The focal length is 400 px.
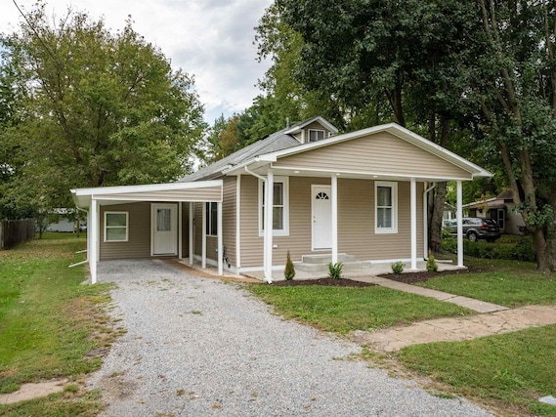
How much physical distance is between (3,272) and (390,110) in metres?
16.0

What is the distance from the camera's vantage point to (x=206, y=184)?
34.6 ft

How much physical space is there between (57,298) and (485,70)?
1196cm

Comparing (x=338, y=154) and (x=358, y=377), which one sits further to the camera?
(x=338, y=154)

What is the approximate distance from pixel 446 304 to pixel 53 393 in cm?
599

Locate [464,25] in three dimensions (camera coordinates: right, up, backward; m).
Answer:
(5.52, 5.40, -11.78)

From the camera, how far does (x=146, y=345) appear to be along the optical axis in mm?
4985

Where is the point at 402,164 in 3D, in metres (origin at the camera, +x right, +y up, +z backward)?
(3.44, 1.22, -11.09)

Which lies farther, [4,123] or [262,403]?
[4,123]

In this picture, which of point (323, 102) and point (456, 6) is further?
point (323, 102)

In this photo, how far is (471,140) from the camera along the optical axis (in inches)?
636

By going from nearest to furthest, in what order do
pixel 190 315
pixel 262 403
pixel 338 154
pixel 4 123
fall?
1. pixel 262 403
2. pixel 190 315
3. pixel 338 154
4. pixel 4 123

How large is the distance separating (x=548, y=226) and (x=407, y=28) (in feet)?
23.5

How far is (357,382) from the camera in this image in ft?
12.4

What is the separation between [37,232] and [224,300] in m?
32.6

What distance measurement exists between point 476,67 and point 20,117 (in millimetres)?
20228

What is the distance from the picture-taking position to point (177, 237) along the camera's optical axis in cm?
1621

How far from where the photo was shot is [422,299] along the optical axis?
7429mm

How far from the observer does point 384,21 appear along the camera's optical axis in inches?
494

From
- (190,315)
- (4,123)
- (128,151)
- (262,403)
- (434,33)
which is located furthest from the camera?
(4,123)

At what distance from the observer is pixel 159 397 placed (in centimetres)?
350

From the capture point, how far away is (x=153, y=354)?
462 centimetres

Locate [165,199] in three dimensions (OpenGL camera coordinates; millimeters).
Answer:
(-2730, 214, -9932)
